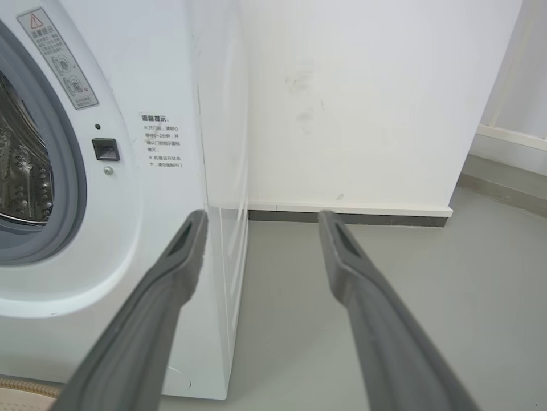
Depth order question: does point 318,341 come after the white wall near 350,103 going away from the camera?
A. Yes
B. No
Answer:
B
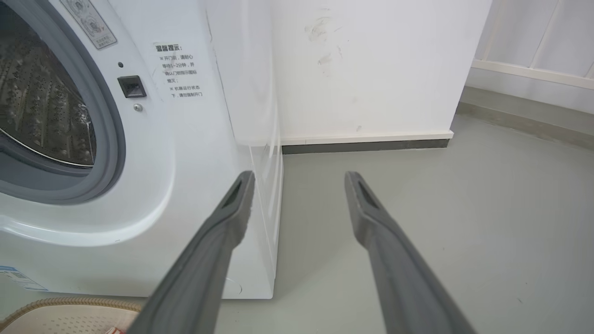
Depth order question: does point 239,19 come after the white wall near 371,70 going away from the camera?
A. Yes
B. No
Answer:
B
